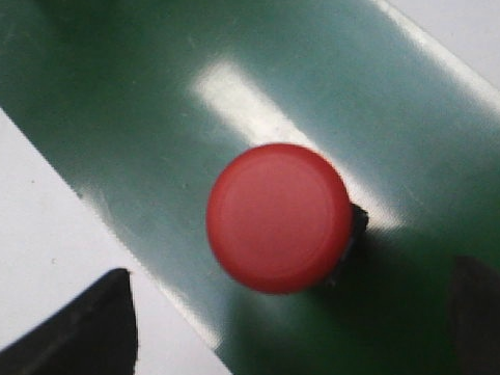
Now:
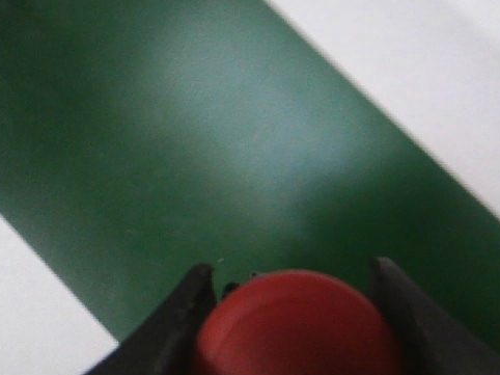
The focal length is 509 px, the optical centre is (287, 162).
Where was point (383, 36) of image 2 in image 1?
[488, 44]
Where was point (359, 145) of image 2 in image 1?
[495, 141]
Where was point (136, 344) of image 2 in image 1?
on the gripper
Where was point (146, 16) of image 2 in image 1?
[258, 8]
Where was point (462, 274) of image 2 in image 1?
out of view
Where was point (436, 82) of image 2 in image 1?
out of view
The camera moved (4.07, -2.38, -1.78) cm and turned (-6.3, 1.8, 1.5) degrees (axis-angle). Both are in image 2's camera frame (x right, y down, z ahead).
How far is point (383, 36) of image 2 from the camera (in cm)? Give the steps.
Match in image 1: (488, 44)
Lens distortion: small
With the camera's turn undone = (488, 44) rotated by (6.3, -1.8, -1.5) degrees = (472, -20)
Shift in x = 472 − 383 = 89 px
Pixels from centre = 472 − 287 = 185 px
Depth = (focal length × move right − pixels from centre × move ahead) ÷ shift = (509 × 4.07 − 185 × (-1.78)) ÷ 89 = (2071.63 − (-329.3)) ÷ 89 = 2400.93 ÷ 89 = 27.0 cm
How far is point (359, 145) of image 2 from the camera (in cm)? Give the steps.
Match in image 1: (495, 141)
Lens distortion: small
With the camera's turn undone = (495, 141) rotated by (6.3, -1.8, -1.5) degrees = (477, 80)
Shift in x = 477 − 359 = 118 px
Pixels from centre = 477 − 287 = 190 px
Depth = (focal length × move right − pixels from centre × move ahead) ÷ shift = (509 × 4.07 − 190 × (-1.78)) ÷ 118 = (2071.63 − (-338.2)) ÷ 118 = 2409.83 ÷ 118 = 20.4 cm
